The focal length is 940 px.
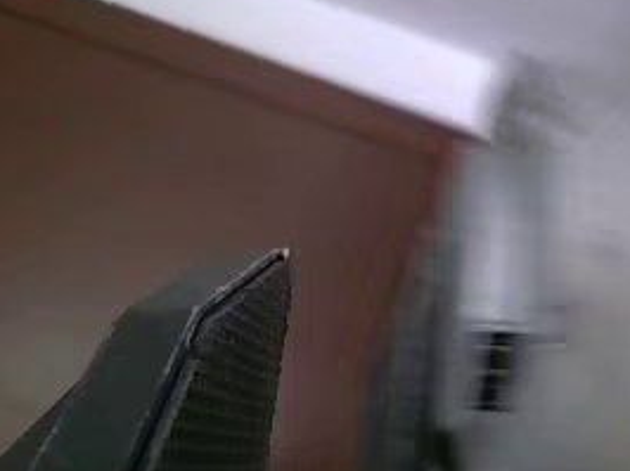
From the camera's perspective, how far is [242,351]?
8.9 cm

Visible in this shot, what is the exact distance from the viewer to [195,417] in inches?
2.98

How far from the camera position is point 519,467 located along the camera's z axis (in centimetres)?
17.5

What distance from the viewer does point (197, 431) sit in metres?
0.076

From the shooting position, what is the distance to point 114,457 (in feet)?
0.223

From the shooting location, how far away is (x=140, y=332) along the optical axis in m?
0.082

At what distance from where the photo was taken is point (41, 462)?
69 mm
